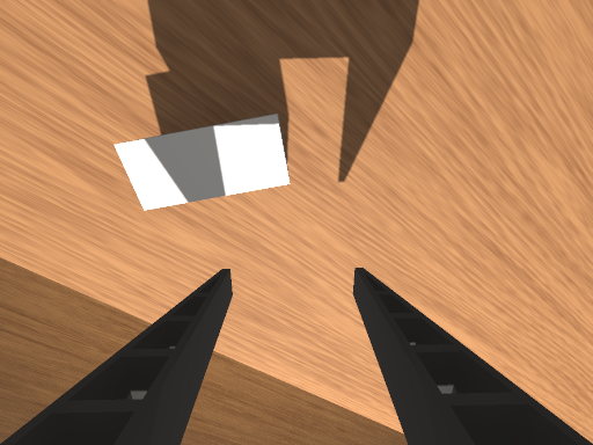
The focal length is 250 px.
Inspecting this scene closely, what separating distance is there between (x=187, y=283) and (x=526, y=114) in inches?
11.49

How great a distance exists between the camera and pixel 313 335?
251mm

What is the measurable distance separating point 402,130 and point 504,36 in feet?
0.256

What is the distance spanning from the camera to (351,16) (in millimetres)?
146

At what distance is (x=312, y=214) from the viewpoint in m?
0.196

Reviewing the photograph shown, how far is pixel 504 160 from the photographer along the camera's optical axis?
187mm

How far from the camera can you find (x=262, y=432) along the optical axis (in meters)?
1.588

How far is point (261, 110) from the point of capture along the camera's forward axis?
16.3cm

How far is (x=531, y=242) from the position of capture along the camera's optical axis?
8.67 inches

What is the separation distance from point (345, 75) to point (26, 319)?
1653 mm

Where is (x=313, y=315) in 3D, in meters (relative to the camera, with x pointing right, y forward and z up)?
(0.016, 0.240, -0.091)

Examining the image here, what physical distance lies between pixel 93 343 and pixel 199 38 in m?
1.558

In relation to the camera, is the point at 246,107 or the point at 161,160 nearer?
the point at 161,160

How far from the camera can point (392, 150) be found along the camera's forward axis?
0.588ft

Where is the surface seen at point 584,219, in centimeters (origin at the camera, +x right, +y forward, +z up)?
(24.9, 21.4, 0.2)

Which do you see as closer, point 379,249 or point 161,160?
point 161,160

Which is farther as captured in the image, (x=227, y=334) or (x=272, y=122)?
(x=227, y=334)
